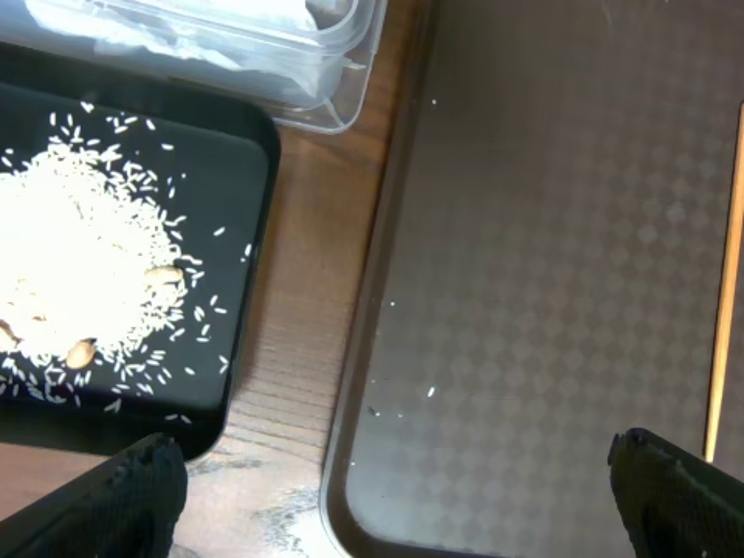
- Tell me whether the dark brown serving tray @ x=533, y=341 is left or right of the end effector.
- Right!
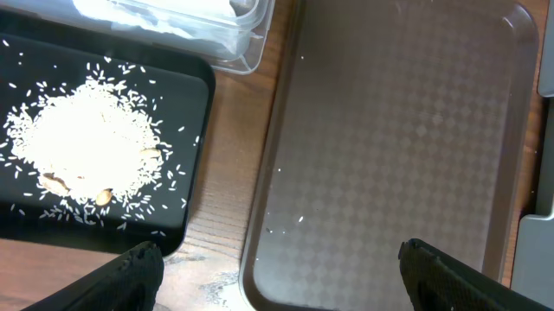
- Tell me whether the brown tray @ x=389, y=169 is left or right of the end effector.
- Right!
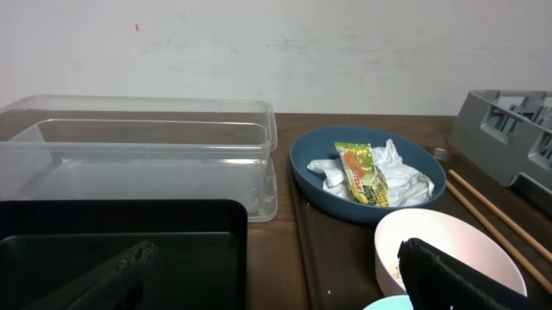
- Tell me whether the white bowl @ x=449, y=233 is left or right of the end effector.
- Right!
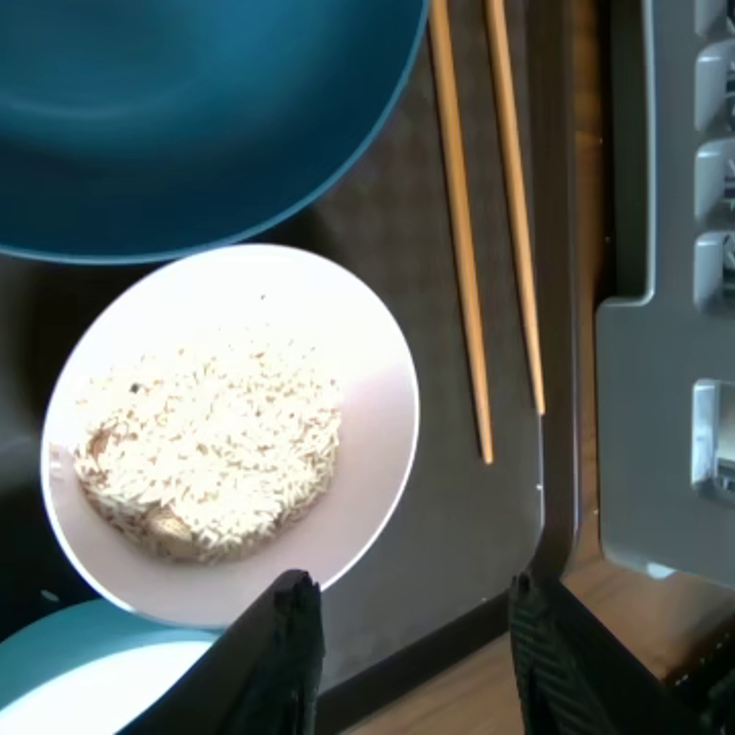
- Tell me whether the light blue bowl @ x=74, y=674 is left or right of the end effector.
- Left!
